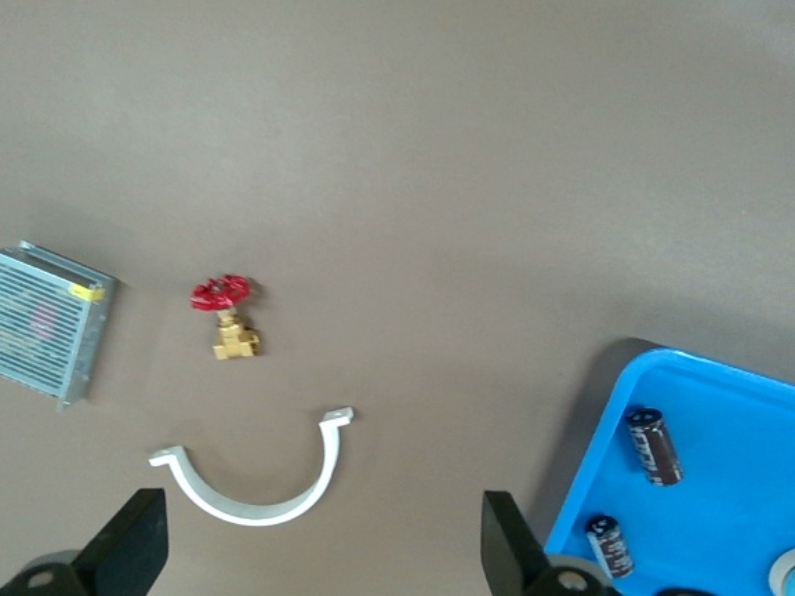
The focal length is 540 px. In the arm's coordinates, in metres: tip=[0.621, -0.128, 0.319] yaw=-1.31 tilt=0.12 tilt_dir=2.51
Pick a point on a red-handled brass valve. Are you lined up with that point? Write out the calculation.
Red-handled brass valve: pixel (217, 297)
Spot straight below the gripper: (379, 328)
Error right in the image ≈ -0.134 m
Error up in the image ≈ 0.035 m
Image right, in the arm's axes = (cos(yaw), sin(yaw)) = (cos(-1.31), sin(-1.31)) = (0.258, -0.966)
Image up, in the arm's axes = (-sin(yaw), cos(yaw)) = (0.966, 0.258)
Move = error right · image right + error up · image up = -0.134 · (0.258, -0.966) + 0.035 · (0.966, 0.258) = (-0.001, 0.138) m
Goal = tip + move = (0.621, -0.128) + (-0.001, 0.138) = (0.620, 0.010) m
Distance to move = √((-0.001)² + 0.138²) = 0.138 m
Lined up (within 0.02 m)? 0.138 ≥ 0.02, so no
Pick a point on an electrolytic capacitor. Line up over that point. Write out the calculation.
Electrolytic capacitor: pixel (649, 432)
Spot straight below the gripper: (379, 328)
Error right in the image ≈ 0.226 m
Error up in the image ≈ -0.083 m
Image right, in the arm's axes = (cos(yaw), sin(yaw)) = (cos(-1.31), sin(-1.31)) = (0.258, -0.966)
Image up, in the arm's axes = (-sin(yaw), cos(yaw)) = (0.966, 0.258)
Move = error right · image right + error up · image up = 0.226 · (0.258, -0.966) + (-0.083) · (0.966, 0.258) = (-0.022, -0.240) m
Goal = tip + move = (0.621, -0.128) + (-0.022, -0.240) = (0.599, -0.368) m
Distance to move = √((-0.022)² + (-0.240)²) = 0.241 m
Already lined up (within 0.02 m)? 0.241 ≥ 0.02, so no
